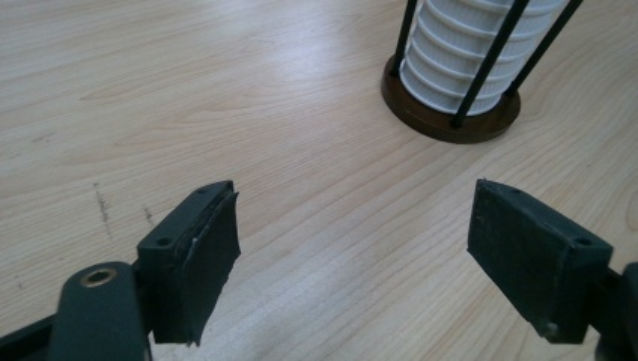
Seen from the camera, the spot at x=429, y=235 lies at a depth of 189 mm.
The distance from the spot at x=518, y=265 to the spot at x=89, y=134 is 246 mm.
The front-to-back separation from the spot at x=537, y=288 back to the spot at x=89, y=134 is 144 mm.
The spot at x=182, y=292 appears at a camera distance of 69 mm.
The spot at x=537, y=288 and the spot at x=74, y=100 sit about 285 mm from each other.
